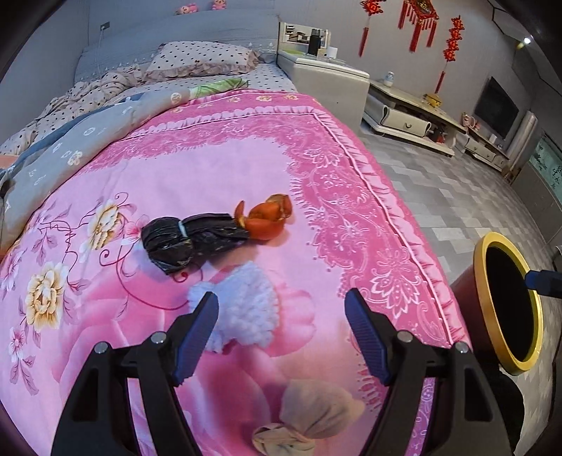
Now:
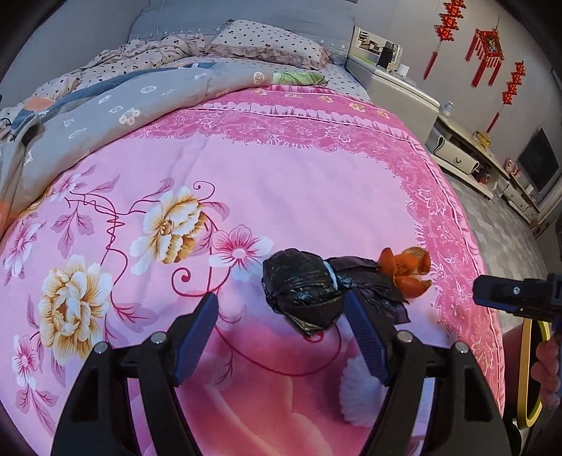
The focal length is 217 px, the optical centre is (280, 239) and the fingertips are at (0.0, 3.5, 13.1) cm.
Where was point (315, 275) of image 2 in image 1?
[163, 228]
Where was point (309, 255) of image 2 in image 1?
[166, 218]
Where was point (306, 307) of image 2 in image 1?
[158, 250]
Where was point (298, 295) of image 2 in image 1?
[153, 243]
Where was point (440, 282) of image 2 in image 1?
[319, 222]
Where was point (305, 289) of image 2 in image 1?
[156, 238]
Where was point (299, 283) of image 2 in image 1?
[155, 236]
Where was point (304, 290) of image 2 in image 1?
[156, 239]
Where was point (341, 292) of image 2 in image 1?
[188, 237]
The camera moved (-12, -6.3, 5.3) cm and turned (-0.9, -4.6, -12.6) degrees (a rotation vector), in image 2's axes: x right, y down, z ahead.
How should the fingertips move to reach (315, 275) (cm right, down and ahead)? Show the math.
Match in image 1: (163, 228)
Lens distortion: too large to triangulate
Depth by eye ≈ 15.6 cm
Right of the camera = (x − centre x) × depth / focal length = (315 − 280) × 15.6 / 217 = 2.5 cm
Down from the camera = (y − centre y) × depth / focal length = (275 − 239) × 15.6 / 217 = 2.6 cm
Offset = (right, down, depth) − fingertips = (2.5, 2.6, 15.6) − (0.0, 3.5, 13.1) = (2.5, -0.9, 2.5) cm
Between the fingers? no
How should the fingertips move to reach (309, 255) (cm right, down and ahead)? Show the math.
Match in image 1: (166, 218)
Lens distortion: too large to triangulate
Depth by eye ≈ 16.8 cm
Right of the camera = (x − centre x) × depth / focal length = (309 − 280) × 16.8 / 217 = 2.2 cm
Down from the camera = (y − centre y) × depth / focal length = (255 − 239) × 16.8 / 217 = 1.2 cm
Offset = (right, down, depth) − fingertips = (2.2, 1.2, 16.8) − (0.0, 3.5, 13.1) = (2.2, -2.3, 3.7) cm
Between the fingers? no
